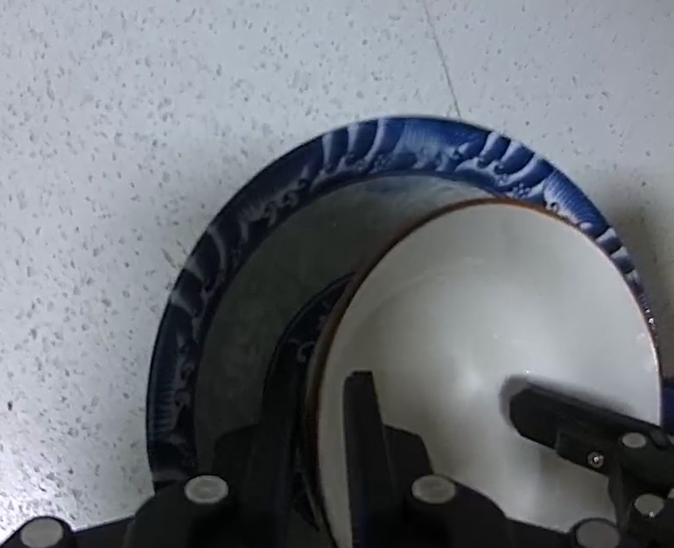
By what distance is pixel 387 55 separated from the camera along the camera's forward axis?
0.223 m

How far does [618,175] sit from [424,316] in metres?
0.182

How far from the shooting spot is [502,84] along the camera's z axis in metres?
0.245

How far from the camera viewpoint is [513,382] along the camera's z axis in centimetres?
15.3

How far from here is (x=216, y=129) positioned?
187 mm

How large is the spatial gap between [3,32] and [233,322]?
15.2 cm

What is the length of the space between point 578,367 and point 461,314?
38 millimetres

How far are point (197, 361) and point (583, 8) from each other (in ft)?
1.073

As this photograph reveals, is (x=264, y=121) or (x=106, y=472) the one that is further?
(x=264, y=121)

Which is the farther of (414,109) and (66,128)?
(414,109)

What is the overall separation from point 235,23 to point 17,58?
0.090 meters

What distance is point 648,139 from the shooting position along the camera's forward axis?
28.4 cm

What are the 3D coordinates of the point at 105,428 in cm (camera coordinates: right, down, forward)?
(-7.2, 4.9, 15.1)

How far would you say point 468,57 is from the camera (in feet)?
0.792

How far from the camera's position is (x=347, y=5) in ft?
0.734

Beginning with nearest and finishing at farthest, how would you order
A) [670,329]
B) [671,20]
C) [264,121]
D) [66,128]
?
1. [66,128]
2. [264,121]
3. [670,329]
4. [671,20]

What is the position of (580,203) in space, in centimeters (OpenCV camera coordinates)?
(7.6, -2.1, 15.4)

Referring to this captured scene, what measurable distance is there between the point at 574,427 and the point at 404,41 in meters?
0.185

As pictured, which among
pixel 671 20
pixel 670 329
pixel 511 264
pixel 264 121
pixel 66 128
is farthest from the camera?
pixel 671 20

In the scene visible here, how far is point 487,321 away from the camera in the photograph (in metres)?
0.152

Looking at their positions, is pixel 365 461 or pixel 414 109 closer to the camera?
pixel 365 461

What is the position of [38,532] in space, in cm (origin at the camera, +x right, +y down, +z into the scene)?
(-4.4, 3.9, 6.4)

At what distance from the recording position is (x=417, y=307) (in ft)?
0.501
